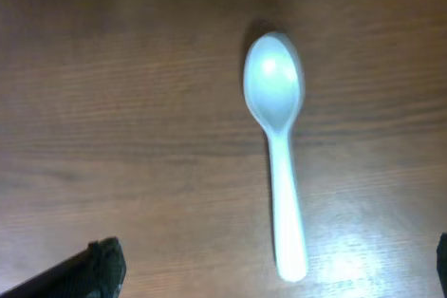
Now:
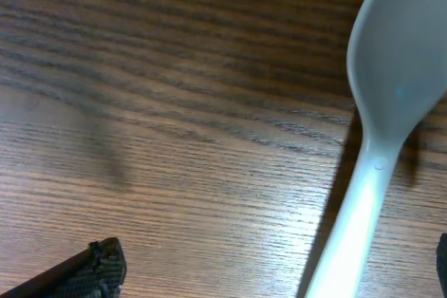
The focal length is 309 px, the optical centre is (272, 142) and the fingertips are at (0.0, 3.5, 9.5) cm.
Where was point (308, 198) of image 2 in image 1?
[258, 178]
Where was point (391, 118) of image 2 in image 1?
[278, 123]
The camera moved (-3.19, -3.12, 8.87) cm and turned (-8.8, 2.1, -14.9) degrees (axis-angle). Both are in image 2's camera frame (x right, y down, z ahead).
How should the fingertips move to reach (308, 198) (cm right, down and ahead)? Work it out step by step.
Same point in image 1: (258, 178)
Lens distortion: small
Corrected for the turn = (258, 178) rotated by (8.8, -2.1, 14.9) degrees = (244, 125)
Parallax in y = 125 - 198 = -73 px
Pixels from centre = 125 - 142 = -17 px
Depth = (focal length × move down - pixels from centre × move ahead) / parallax = (309 × (-3.12) - (-17) × 8.87) / (-73) = (-964.08 - (-150.79)) / (-73) = -813.29 / (-73) = 11.1 cm
Right of the camera = (x - centre x) × depth / focal length = (308 - 272) × 11.1 / 309 = 1.3 cm
Down from the camera = (y - centre y) × depth / focal length = (198 - 142) × 11.1 / 309 = 2.0 cm
Offset = (right, down, depth) - fingertips = (1.3, 2.0, 11.1) - (0.0, 3.5, 9.5) = (1.3, -1.5, 1.6) cm
Between the fingers? no
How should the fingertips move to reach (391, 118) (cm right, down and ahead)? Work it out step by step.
Same point in image 1: (278, 123)
Lens distortion: small
Corrected for the turn = (278, 123) rotated by (8.8, -2.1, 14.9) degrees = (278, 76)
Parallax in x = 278 - 391 = -113 px
Pixels from centre = 278 - 272 = 6 px
Depth = (focal length × move right - pixels from centre × move ahead) / parallax = (309 × (-3.19) - 6 × 8.87) / (-113) = (-985.71 - 53.22) / (-113) = -1038.93 / (-113) = 9.2 cm
Right of the camera = (x - centre x) × depth / focal length = (391 - 272) × 9.2 / 309 = 3.5 cm
Down from the camera = (y - centre y) × depth / focal length = (118 - 142) × 9.2 / 309 = -0.7 cm
Offset = (right, down, depth) - fingertips = (3.5, -0.7, 9.2) - (0.0, 3.5, 9.5) = (3.5, -4.2, -0.3) cm
Between the fingers? no
